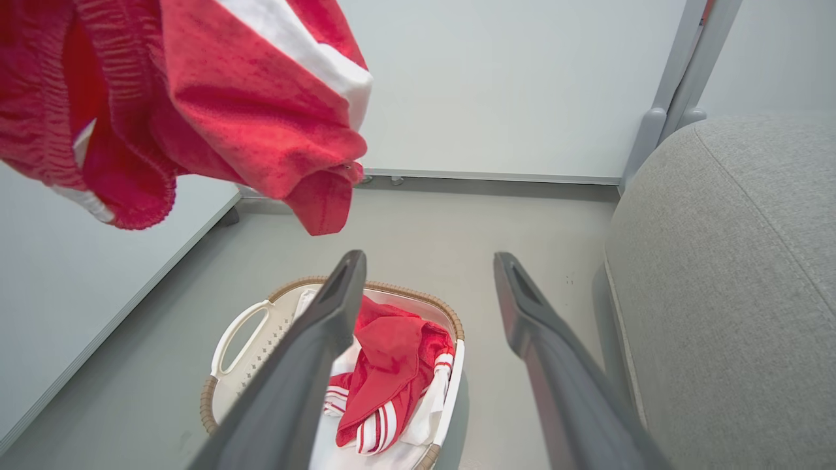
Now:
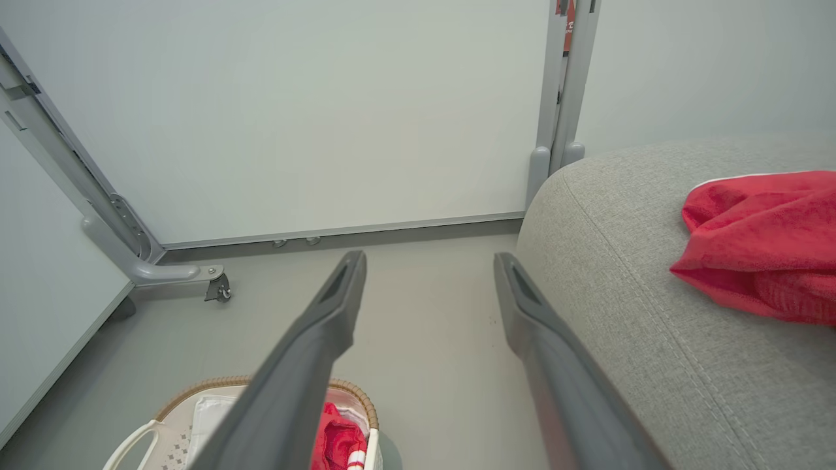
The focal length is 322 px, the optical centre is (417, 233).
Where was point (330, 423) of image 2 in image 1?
[425, 325]
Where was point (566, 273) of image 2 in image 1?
[688, 223]
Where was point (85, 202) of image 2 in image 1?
hidden
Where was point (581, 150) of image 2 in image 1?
[702, 116]
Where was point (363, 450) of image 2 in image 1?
[452, 354]
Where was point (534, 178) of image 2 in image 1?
[642, 141]
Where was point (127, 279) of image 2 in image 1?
[236, 190]
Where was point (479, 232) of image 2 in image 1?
[565, 195]
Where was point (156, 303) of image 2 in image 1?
[257, 216]
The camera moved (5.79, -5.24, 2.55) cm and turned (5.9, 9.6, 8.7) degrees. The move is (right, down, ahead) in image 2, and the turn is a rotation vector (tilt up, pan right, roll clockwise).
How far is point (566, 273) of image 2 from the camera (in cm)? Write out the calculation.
Same point in image 1: (688, 223)
Lens distortion: small
With the camera's turn undone = (688, 223) rotated by (-5.9, -9.6, -8.7) degrees = (604, 223)
Parallax in y = 223 - 273 = -50 px
Pixels from centre = 223 - 233 = -10 px
Depth = (focal length × move down - pixels from centre × move ahead) / parallax = (322 × (-5.24) - (-10) × 2.55) / (-50) = (-1687.28 - (-25.5)) / (-50) = -1661.78 / (-50) = 33.2 cm
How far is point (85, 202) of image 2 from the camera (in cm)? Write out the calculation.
Same point in image 1: hidden, so can't triangulate
Depth ≈ 61.6 cm
